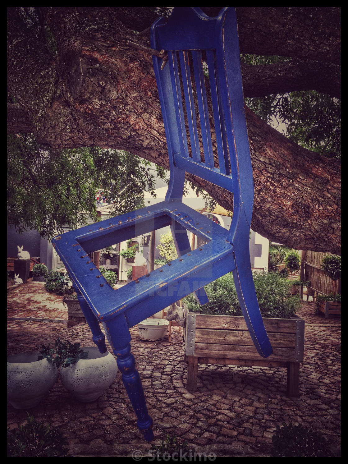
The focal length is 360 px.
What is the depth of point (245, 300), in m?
1.02
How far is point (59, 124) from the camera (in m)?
1.36
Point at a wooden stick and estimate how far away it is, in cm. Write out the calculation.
Position in the image: (151, 51)
Edge pixels: (126, 41), (167, 59)
Size in pixels = sqrt((167 - 126)^2 + (59 - 41)^2) = 45 px
Real size: about 13.4 cm
Distance from the camera = focal length * real size / size in pixels = 360 * 13.4 / 45 = 107.2 cm
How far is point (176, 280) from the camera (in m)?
0.94
